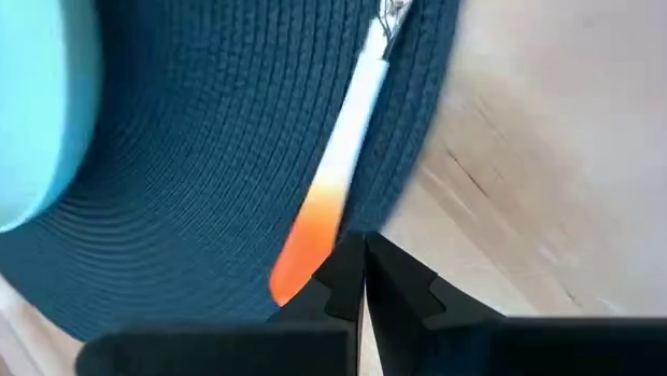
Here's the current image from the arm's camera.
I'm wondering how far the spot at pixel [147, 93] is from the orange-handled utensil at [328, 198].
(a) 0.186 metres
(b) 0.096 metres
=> b
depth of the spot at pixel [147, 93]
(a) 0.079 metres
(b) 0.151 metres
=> b
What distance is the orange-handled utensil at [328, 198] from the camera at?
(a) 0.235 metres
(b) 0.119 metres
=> b
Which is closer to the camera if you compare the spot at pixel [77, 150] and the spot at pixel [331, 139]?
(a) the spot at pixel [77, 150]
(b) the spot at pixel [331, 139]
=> b
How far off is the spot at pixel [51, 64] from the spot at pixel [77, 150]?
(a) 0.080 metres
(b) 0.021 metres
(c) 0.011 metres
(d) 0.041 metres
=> d
